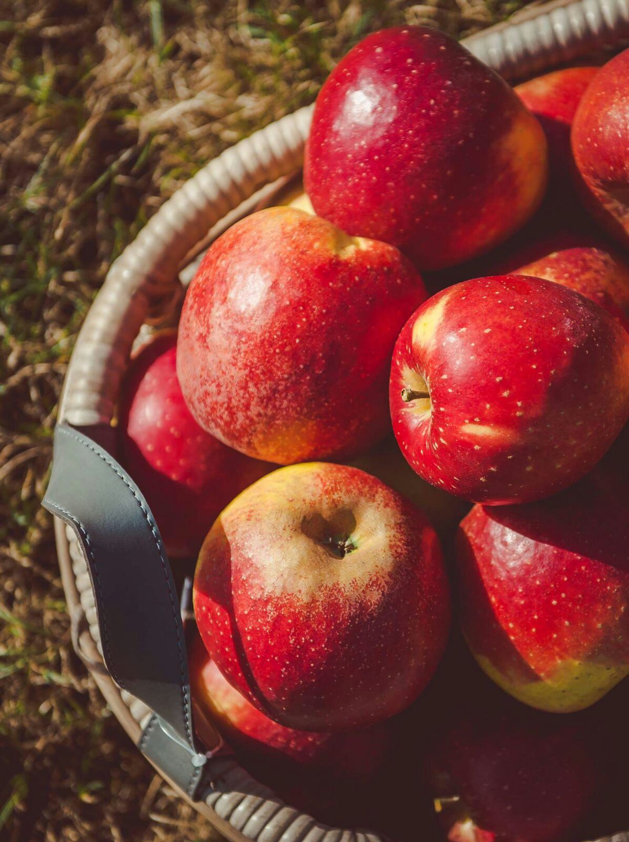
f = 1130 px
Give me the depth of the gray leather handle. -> 338 mm
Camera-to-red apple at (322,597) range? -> 332 mm
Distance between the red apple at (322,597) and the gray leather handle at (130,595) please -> 57 mm
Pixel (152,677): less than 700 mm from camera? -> yes
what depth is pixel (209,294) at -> 367 mm
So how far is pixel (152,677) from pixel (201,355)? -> 102 mm
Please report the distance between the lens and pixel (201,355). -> 366 mm
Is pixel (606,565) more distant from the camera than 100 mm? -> yes
